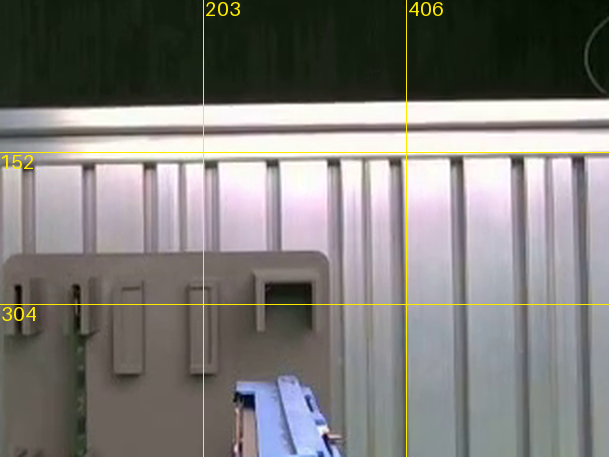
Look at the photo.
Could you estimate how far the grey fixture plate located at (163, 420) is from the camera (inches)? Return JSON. {"result_in": 18.2}
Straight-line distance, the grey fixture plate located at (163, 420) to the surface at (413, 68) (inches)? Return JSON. {"result_in": 39.0}
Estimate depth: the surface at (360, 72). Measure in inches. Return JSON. {"result_in": 51.9}
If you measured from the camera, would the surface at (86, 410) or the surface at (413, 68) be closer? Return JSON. {"result": "surface at (86, 410)"}
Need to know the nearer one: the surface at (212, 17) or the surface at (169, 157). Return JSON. {"result": "surface at (169, 157)"}
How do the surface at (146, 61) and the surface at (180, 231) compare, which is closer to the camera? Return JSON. {"result": "surface at (180, 231)"}
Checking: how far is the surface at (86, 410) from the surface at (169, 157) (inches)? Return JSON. {"result_in": 6.6}
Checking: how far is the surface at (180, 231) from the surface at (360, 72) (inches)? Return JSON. {"result_in": 35.4}
